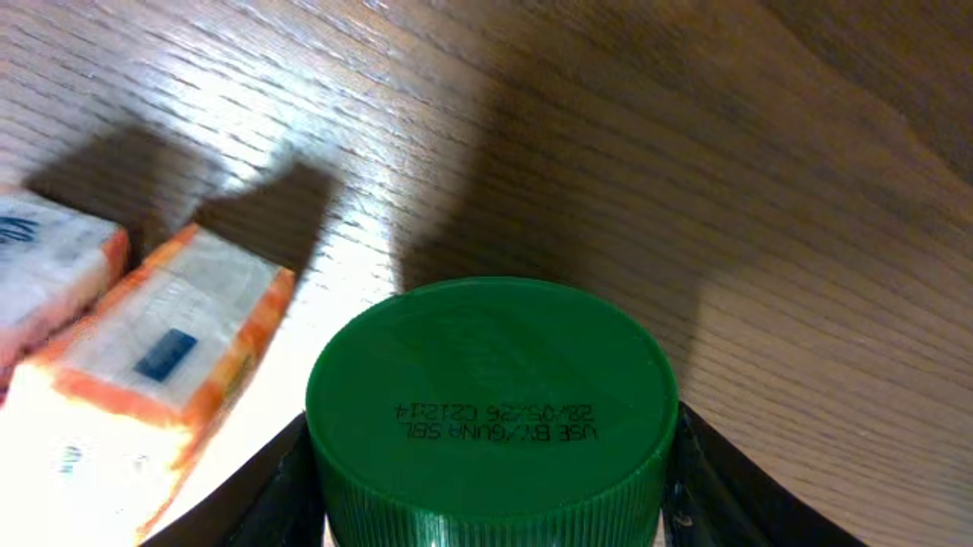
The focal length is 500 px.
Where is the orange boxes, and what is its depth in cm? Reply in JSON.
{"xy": [174, 342], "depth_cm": 8.3}
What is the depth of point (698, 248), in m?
0.118
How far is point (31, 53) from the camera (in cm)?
9.3
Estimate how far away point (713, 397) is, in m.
0.142
